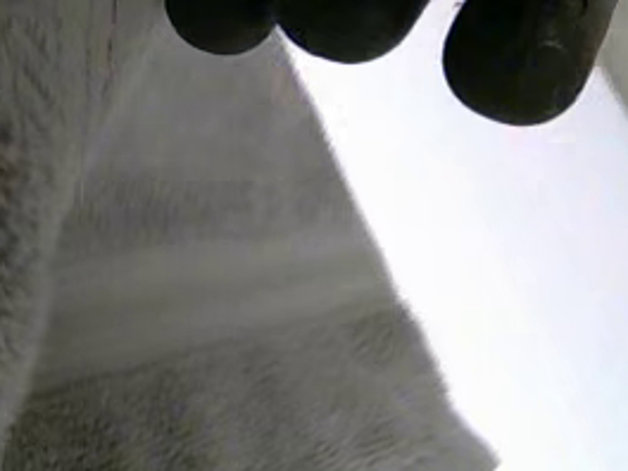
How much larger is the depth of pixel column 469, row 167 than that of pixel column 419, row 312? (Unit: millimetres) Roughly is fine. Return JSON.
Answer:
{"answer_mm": 94}
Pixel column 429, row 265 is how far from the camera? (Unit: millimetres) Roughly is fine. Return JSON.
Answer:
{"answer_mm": 403}
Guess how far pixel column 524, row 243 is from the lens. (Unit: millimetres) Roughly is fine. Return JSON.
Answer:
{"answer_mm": 470}
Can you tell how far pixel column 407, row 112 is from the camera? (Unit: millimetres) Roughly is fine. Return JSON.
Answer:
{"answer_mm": 455}
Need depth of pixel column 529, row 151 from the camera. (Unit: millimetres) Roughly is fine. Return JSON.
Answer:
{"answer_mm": 523}
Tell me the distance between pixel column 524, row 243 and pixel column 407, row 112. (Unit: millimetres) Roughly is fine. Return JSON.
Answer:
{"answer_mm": 86}
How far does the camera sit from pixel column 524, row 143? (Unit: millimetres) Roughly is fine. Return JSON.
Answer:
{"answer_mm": 524}
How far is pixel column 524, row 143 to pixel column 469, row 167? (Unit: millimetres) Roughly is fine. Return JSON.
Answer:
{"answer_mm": 67}
